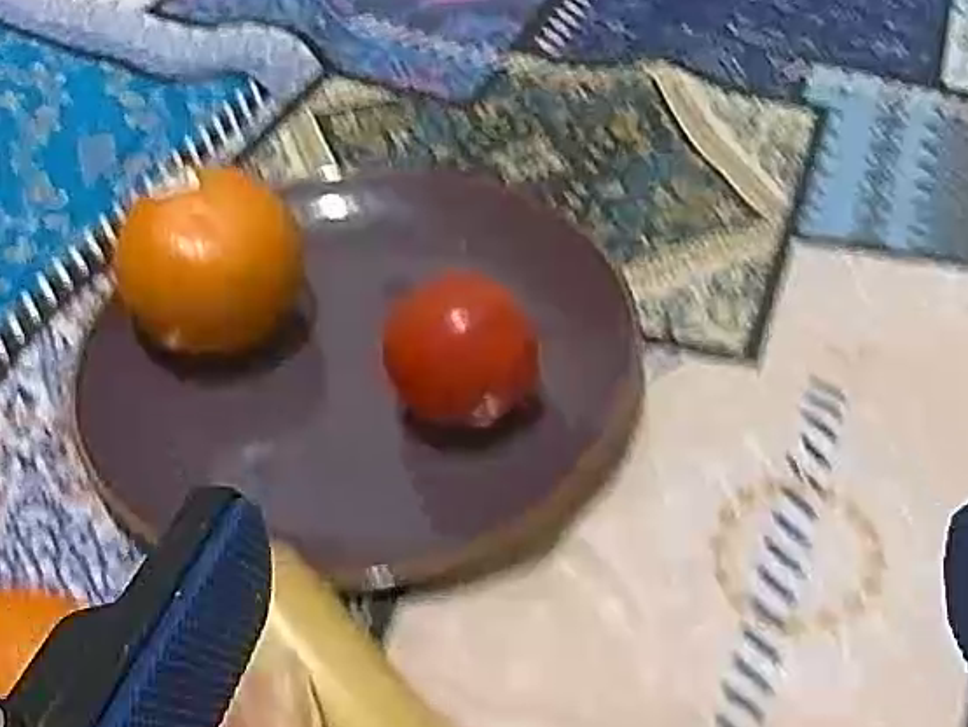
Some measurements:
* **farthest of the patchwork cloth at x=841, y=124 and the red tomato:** patchwork cloth
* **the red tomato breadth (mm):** 47
